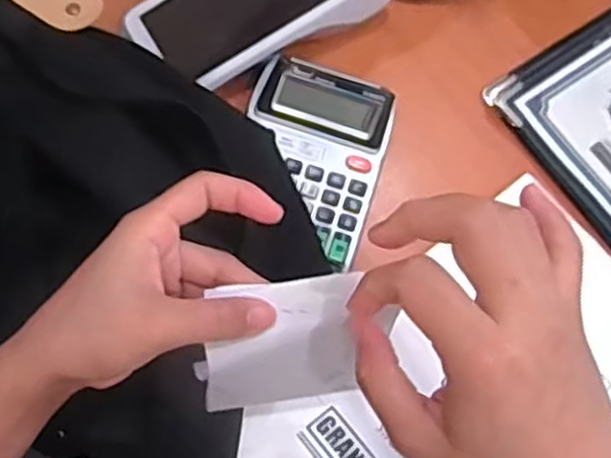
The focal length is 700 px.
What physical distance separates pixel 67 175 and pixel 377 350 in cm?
21.8

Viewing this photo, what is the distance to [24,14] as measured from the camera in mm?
432

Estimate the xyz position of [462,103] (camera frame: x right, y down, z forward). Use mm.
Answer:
(101, -83, 536)

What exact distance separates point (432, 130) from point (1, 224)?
301mm

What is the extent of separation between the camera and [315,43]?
20.73 inches

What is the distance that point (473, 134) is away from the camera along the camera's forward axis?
529mm

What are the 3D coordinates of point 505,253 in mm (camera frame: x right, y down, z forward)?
(64, 10, 256)

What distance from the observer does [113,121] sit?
41.6cm

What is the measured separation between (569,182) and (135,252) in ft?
1.117

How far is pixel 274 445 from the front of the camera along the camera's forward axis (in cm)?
42.0

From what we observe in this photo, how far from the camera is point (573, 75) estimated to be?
1.824ft

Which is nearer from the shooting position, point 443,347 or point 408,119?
point 443,347

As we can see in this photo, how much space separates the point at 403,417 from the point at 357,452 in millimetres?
173

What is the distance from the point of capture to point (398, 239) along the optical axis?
27.5 cm

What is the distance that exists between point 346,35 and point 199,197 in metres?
0.258

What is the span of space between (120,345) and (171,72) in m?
0.227

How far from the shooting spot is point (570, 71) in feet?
1.828

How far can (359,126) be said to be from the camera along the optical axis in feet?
1.586

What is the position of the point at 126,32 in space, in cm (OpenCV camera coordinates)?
(-12.3, -13.2, 47.6)
